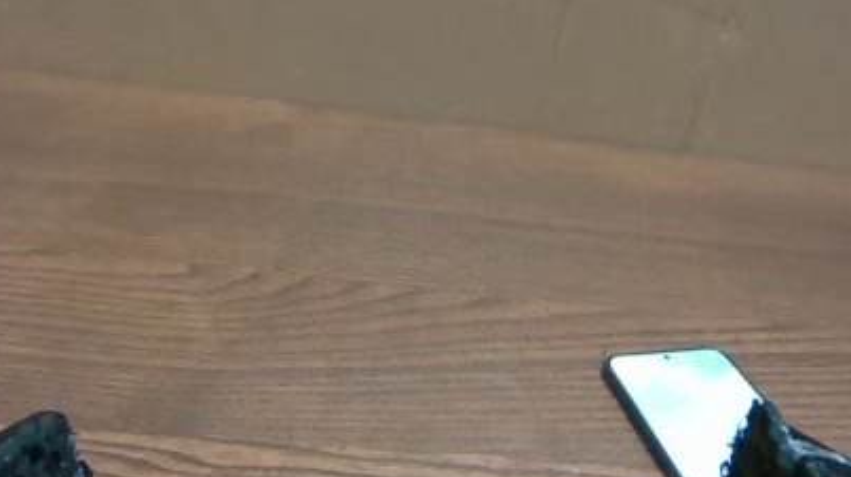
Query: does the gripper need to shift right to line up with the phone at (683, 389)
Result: yes
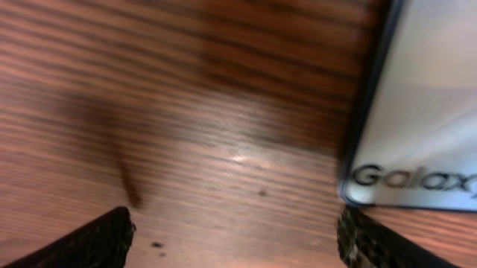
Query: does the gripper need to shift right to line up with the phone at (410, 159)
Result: yes
